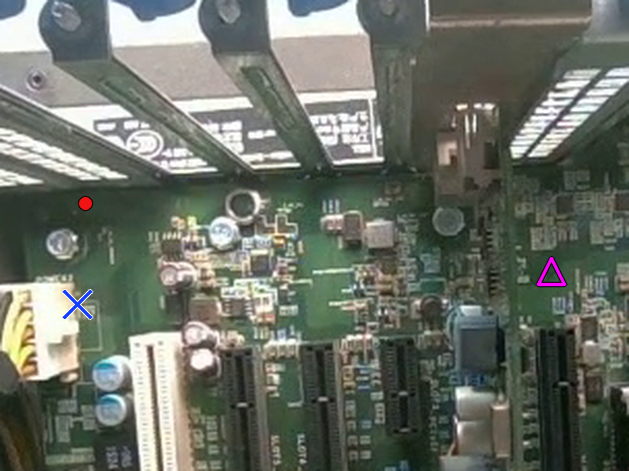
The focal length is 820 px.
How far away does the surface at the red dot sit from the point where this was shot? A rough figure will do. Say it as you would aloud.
two hundred twenty-four millimetres
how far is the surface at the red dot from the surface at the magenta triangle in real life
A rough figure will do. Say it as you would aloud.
one hundred twenty-three millimetres
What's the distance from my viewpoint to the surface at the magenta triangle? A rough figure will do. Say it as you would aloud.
two hundred ten millimetres
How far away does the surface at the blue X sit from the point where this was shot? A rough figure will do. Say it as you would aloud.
two hundred twenty-two millimetres
